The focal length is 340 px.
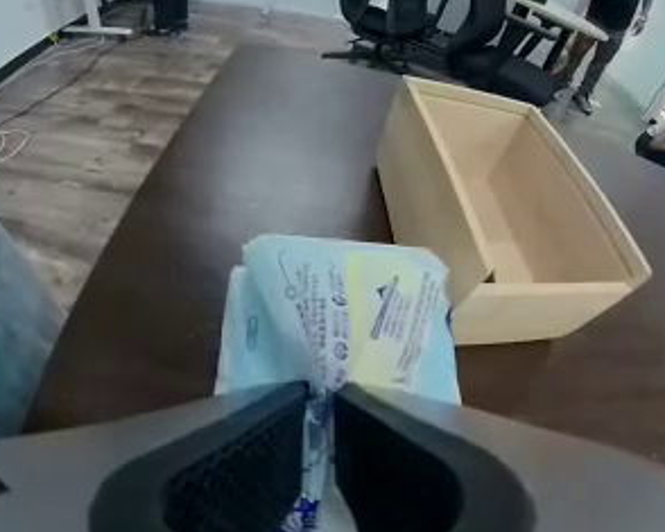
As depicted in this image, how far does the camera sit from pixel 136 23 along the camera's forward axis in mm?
2050

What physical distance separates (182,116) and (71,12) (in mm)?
1695

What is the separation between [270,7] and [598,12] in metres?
2.88

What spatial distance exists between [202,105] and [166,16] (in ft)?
7.86

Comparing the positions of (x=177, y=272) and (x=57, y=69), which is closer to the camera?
(x=177, y=272)

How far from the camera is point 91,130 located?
53.74 inches

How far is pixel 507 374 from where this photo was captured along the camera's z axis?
0.25 m

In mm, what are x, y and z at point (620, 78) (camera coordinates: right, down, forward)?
(3402, -2078, 2917)

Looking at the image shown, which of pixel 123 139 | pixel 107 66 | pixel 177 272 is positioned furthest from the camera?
pixel 107 66

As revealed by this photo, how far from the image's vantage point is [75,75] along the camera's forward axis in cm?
158.1

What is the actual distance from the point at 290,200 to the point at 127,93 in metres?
1.88

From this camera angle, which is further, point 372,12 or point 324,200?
point 372,12

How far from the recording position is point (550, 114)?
232.3cm

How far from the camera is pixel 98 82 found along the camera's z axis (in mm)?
1579

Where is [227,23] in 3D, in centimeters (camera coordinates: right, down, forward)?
(-85.2, -192.7, 226.3)

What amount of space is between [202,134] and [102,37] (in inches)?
105.43

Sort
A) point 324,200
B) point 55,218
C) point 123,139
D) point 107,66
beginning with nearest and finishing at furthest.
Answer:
point 324,200
point 55,218
point 123,139
point 107,66

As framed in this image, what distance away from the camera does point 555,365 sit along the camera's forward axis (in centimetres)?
26.4

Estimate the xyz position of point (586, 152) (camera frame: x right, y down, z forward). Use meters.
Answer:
(0.434, -0.181, 0.482)

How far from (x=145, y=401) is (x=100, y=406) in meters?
0.03

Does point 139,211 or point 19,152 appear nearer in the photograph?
point 139,211

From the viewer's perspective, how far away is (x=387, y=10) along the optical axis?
58.53 inches

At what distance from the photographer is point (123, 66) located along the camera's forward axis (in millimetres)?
1706
